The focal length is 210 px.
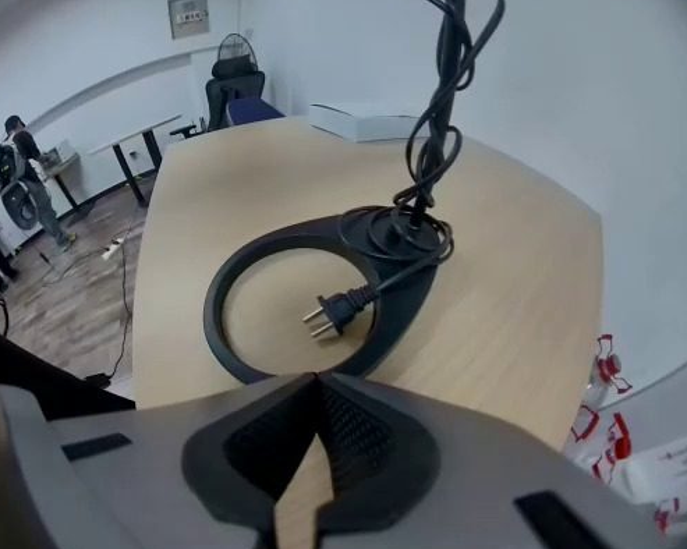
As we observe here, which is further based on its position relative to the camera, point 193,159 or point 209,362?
point 193,159

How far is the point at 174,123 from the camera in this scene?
161.0 cm

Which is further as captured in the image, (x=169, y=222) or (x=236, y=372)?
(x=169, y=222)

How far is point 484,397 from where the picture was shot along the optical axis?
122 mm

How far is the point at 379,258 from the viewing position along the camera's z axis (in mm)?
165

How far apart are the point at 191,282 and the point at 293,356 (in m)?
0.120

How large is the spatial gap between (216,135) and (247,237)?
570 mm

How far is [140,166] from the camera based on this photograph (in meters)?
1.630

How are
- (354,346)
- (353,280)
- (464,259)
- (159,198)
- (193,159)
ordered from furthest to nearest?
1. (193,159)
2. (159,198)
3. (464,259)
4. (353,280)
5. (354,346)

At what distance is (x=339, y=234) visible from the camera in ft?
0.608

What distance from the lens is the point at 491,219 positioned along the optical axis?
26.8cm

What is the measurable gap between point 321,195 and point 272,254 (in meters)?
0.125

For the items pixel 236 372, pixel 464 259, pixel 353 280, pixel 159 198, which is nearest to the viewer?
pixel 236 372

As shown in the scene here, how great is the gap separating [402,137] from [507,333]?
0.536 m

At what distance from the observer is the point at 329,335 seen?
14.4cm

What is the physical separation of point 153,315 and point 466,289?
0.912 feet

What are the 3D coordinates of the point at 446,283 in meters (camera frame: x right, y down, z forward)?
(0.094, 0.008, 0.185)

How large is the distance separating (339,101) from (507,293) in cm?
142.1

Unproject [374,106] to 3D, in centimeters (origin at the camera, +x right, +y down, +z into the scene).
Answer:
(10.0, -48.7, 51.6)

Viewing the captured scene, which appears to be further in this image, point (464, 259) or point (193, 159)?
point (193, 159)

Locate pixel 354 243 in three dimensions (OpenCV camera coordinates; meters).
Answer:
(0.010, -0.027, 0.179)

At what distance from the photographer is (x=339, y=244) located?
18.4 centimetres

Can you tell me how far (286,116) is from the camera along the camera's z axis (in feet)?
5.180
